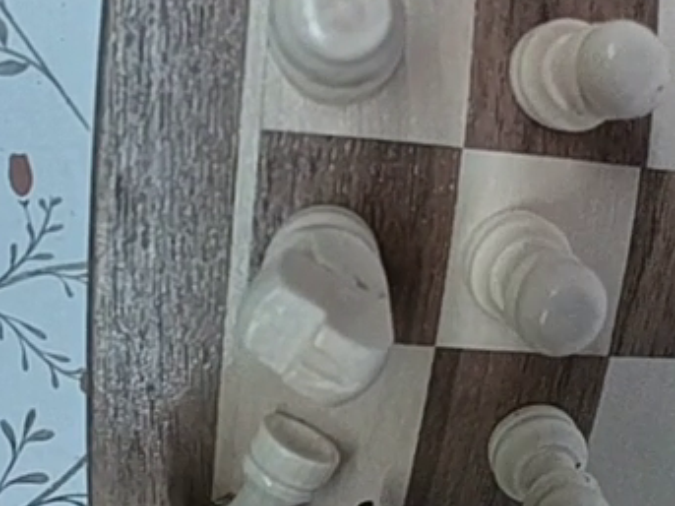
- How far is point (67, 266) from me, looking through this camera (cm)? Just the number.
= 12.5
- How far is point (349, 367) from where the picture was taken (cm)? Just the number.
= 6.3
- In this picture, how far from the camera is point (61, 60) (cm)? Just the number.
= 11.6
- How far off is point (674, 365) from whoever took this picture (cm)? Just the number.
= 10.5
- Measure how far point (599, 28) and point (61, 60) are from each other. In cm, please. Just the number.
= 9.5
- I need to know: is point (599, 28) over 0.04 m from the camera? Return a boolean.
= True
